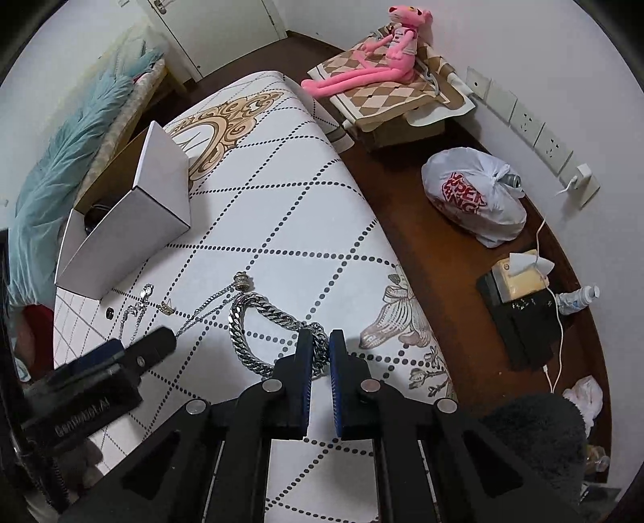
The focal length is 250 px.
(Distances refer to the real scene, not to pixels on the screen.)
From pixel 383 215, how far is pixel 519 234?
1.265 feet

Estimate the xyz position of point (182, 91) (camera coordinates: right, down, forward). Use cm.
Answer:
(-122.7, -162.5, 150.0)

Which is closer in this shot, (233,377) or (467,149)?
(233,377)

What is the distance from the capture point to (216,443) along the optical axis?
0.200 feet

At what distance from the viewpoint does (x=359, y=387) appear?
8.0cm

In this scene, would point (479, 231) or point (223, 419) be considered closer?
point (223, 419)

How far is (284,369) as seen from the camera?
89 mm

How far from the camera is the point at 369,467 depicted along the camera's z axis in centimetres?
10.8

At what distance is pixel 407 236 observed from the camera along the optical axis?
60.8 centimetres

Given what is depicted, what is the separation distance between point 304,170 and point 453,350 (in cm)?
50.9

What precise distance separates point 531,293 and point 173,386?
2.231 ft

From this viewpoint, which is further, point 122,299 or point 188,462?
point 122,299

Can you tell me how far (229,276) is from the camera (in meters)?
0.173

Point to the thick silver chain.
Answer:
(257,322)

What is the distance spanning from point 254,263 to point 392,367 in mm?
113

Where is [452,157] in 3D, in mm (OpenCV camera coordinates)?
(341, -299, 524)

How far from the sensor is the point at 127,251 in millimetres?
184

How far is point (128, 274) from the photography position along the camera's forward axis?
211mm
